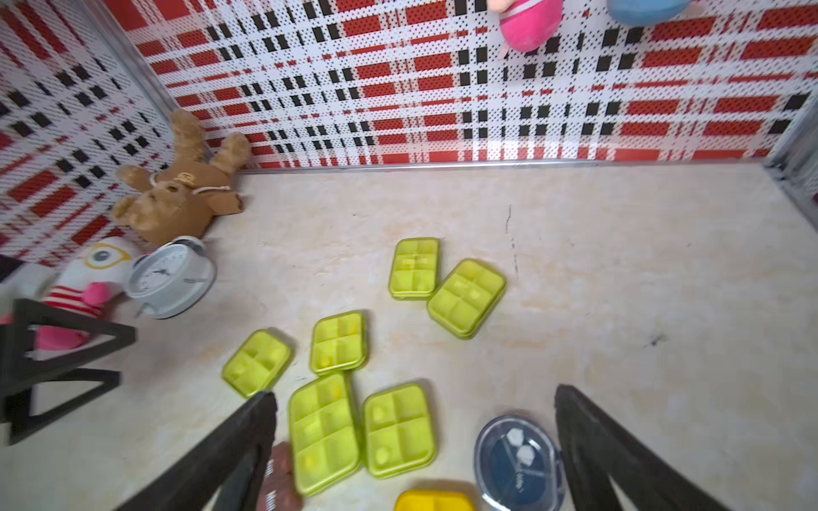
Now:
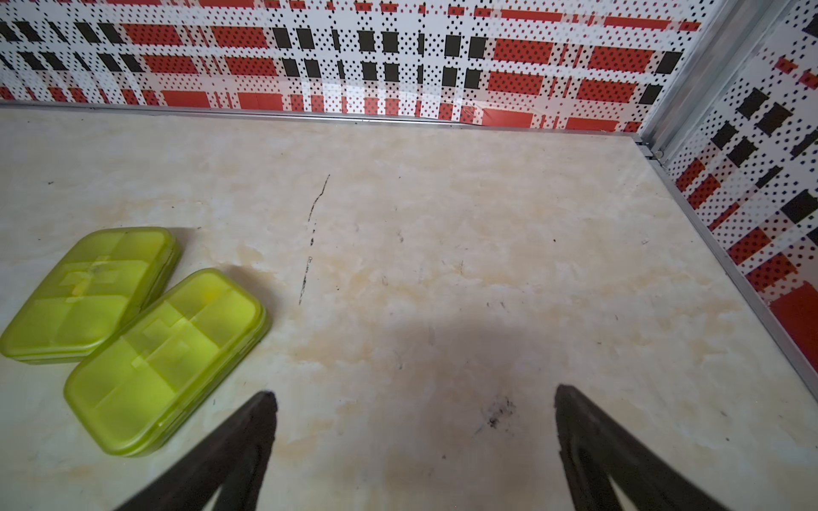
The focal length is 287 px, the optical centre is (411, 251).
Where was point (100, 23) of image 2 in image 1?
[361, 122]
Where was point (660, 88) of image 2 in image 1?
[789, 121]
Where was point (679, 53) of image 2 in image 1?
[806, 94]
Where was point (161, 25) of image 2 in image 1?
[395, 118]
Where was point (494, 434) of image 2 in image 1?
[655, 349]
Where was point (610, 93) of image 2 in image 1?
[737, 129]
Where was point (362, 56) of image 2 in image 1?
[520, 122]
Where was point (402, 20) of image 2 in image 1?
[555, 97]
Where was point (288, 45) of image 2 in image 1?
[470, 120]
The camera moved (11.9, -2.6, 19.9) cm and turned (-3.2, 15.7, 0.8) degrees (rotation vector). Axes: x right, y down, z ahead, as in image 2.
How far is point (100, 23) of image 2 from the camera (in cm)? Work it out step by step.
Match in image 1: (361, 122)
Lens distortion: small, but non-square pixels can throw off triangulation
Depth ≈ 36.8 cm
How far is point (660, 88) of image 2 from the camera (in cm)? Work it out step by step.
Match in image 1: (789, 121)
Lens distortion: small, but non-square pixels can throw off triangulation
Depth ≈ 36.4 cm
